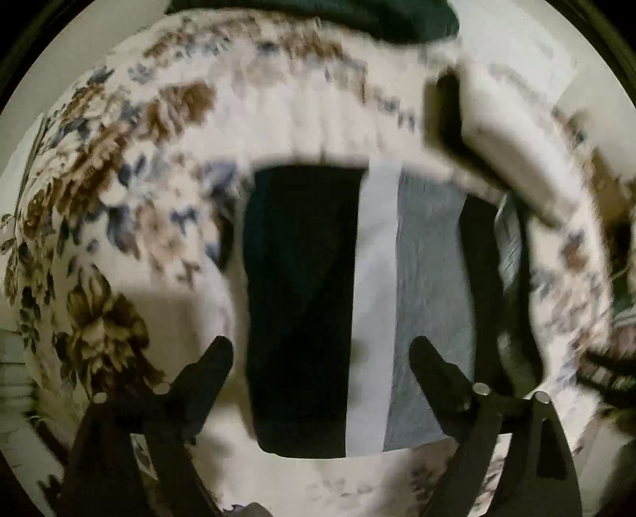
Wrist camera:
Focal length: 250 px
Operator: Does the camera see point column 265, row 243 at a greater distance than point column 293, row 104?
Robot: no
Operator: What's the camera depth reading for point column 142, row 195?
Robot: about 0.190m
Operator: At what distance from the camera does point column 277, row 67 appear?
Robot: about 0.267m
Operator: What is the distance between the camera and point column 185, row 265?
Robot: about 0.186m
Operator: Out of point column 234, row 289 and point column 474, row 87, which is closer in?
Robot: point column 234, row 289
